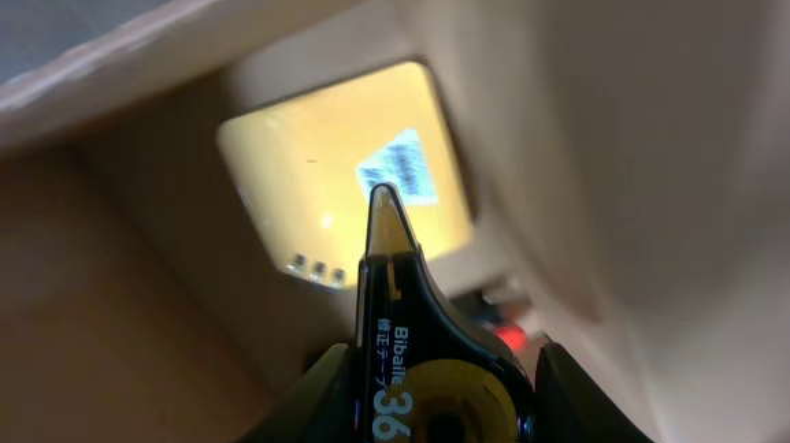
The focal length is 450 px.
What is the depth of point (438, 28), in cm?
17.4
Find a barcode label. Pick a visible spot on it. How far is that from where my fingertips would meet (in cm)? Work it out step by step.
Where the fingertips would meet: pixel (437, 369), depth ≈ 9.5 cm
Barcode label: pixel (397, 166), depth ≈ 17.3 cm
Ahead = object depth − fingertip depth = 17.3 − 9.5 = 7.8 cm
Right of the fingertips ≈ -1.6 cm
Down from the fingertips ≈ -5.2 cm
Distance = √(ahead² + right² + down²) = √(7.8² + (-1.6)² + (-5.2)²) = 9.5 cm
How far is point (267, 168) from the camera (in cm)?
16.3
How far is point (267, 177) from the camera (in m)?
0.16
